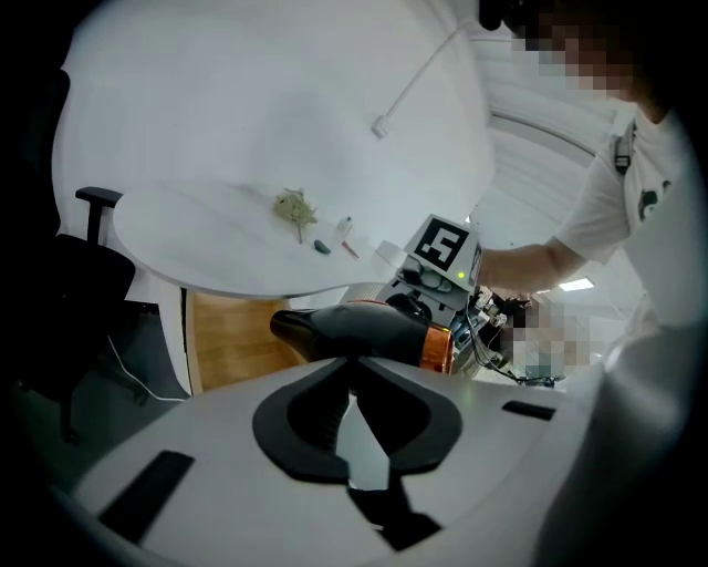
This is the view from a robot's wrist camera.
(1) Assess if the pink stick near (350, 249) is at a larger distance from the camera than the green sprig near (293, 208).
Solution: yes
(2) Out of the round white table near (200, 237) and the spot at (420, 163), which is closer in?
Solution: round white table near (200, 237)
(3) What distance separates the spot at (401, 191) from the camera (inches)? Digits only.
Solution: 38.5
